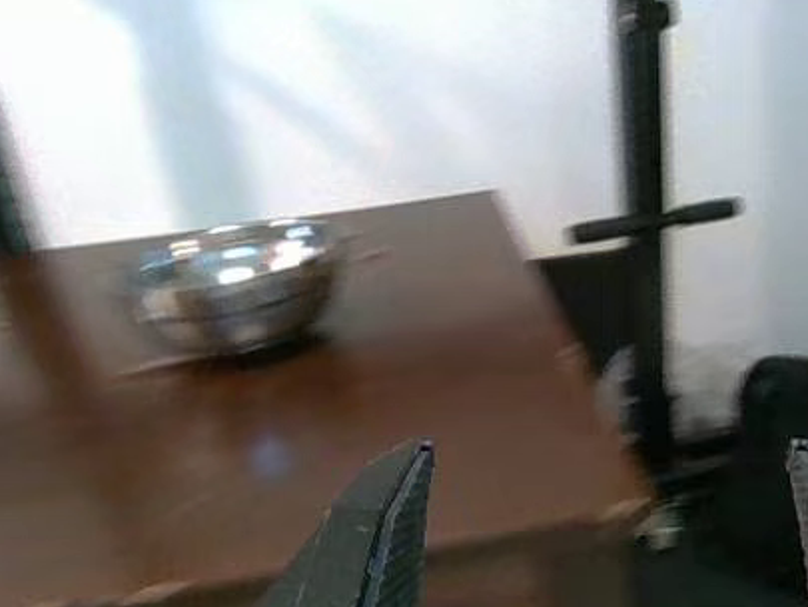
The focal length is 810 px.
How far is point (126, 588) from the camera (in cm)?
32.5
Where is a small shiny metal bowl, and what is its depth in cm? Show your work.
Pixel: (228, 290)
Edge pixels: (133, 301), (337, 277)
Apparent span = √((337 - 133)² + (301 - 277)²) = 205 px
Real span ≈ 12.8 cm
Distance = focal length × real span / apparent span = 810 × 12.8 / 205 = 50.6 cm
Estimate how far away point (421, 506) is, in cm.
9.8
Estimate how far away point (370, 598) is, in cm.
7.7
